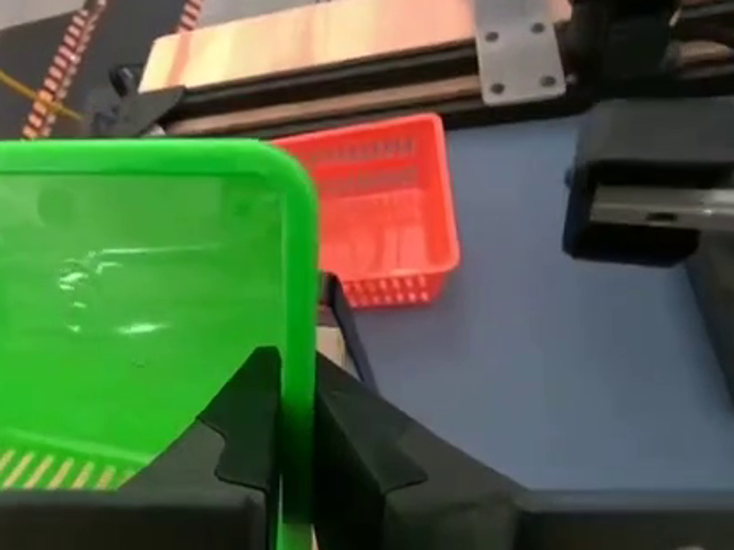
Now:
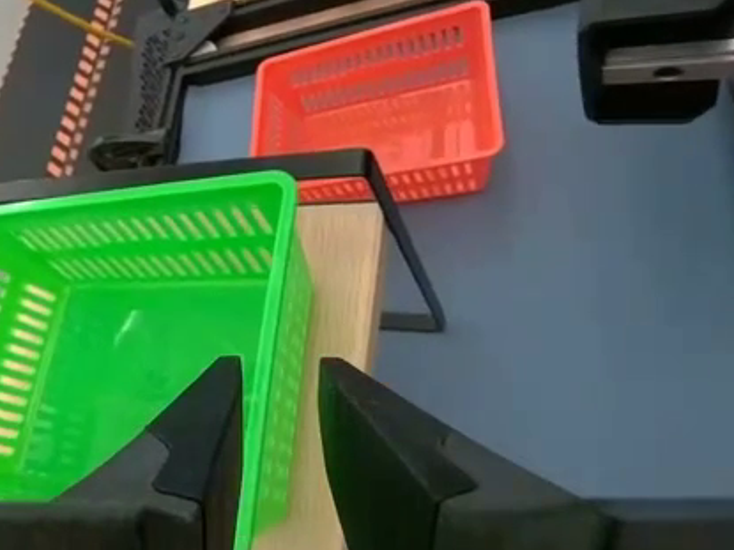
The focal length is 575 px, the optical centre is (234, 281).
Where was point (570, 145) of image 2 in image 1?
[519, 263]
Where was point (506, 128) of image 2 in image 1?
[461, 245]
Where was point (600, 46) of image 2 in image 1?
[593, 183]
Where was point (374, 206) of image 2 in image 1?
[331, 333]
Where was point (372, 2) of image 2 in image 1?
[323, 104]
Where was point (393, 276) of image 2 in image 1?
hidden
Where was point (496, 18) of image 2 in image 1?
[444, 131]
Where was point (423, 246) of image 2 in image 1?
[372, 358]
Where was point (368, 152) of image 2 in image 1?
[330, 279]
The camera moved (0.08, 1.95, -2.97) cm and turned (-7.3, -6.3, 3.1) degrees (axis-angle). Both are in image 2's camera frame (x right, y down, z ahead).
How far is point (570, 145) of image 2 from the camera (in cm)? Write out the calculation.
Same point in image 1: (519, 263)
Lens distortion: small
Without the rotation = (519, 263) rotated by (7.3, 6.3, -3.1) degrees = (604, 167)
Disparity in x = 604 − 570 = 34 px
Pixels from centre = 604 − 234 = 370 px
Depth = (focal length × move right − pixels from centre × move ahead) / disparity = (575 × 0.08 − 370 × (-2.97)) / 34 = (46 − (-1098.9)) / 34 = 1144.9 / 34 = 33.7 cm
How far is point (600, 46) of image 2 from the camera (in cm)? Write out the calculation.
Same point in image 1: (593, 183)
Lens distortion: small
Without the rotation = (593, 183) rotated by (7.3, 6.3, -3.1) degrees = (694, 70)
Disparity in x = 694 − 600 = 94 px
Pixels from centre = 694 − 234 = 460 px
Depth = (focal length × move right − pixels from centre × move ahead) / disparity = (575 × 0.08 − 460 × (-2.97)) / 94 = (46 − (-1366.2)) / 94 = 1412.2 / 94 = 15.0 cm
